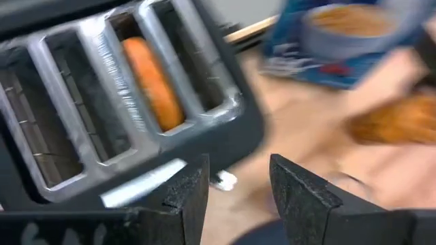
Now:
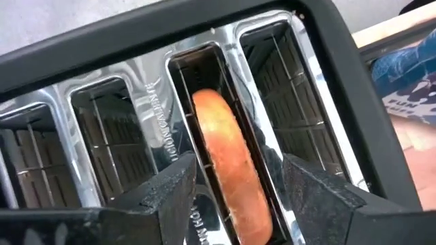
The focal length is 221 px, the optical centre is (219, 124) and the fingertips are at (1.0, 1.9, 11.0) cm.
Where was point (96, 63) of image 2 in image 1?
[58, 19]
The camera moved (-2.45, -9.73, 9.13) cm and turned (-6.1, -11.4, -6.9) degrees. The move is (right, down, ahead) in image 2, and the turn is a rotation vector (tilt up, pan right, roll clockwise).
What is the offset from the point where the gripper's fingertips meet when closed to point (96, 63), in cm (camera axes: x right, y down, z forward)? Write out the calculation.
Match in image 1: (58, 19)
Lens distortion: small
Corrected for the turn = (58, 19) rotated by (6.1, 11.4, 6.9) degrees = (124, -13)
Shift in y = -13 - 63 = -76 px
Pixels from centre = -13 - 124 = -137 px
Depth = (focal length · move down - pixels from centre · move ahead) / shift = (221 · (-9.73) - (-137) · 9.13) / (-76) = (-2150.33 - (-1250.81)) / (-76) = -899.52 / (-76) = 11.8 cm
Right of the camera = (x - centre x) · depth / focal length = (96 - 219) · 11.8 / 221 = -6.6 cm
Down from the camera = (y - centre y) · depth / focal length = (63 - 124) · 11.8 / 221 = -3.3 cm
From the fingertips = (right, down, depth) - fingertips = (-6.6, -3.3, 11.8) - (1.0, 1.9, 11.0) = (-7.6, -5.2, 0.8) cm
Between the fingers? no
